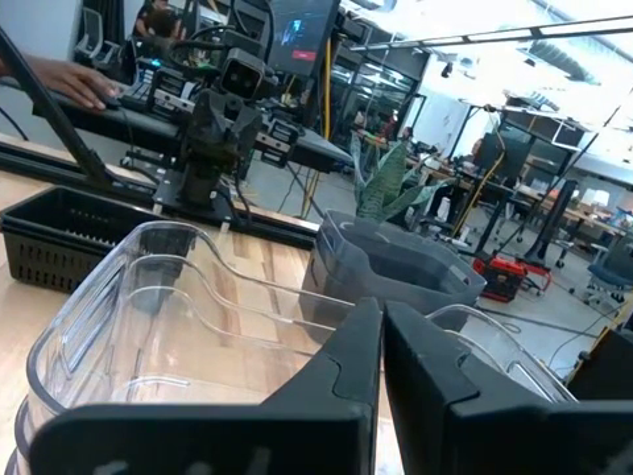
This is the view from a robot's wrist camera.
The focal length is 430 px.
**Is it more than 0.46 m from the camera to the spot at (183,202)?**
yep

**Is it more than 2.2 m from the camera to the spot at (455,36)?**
yep

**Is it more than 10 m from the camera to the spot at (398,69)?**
nope

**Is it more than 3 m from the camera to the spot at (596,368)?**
nope

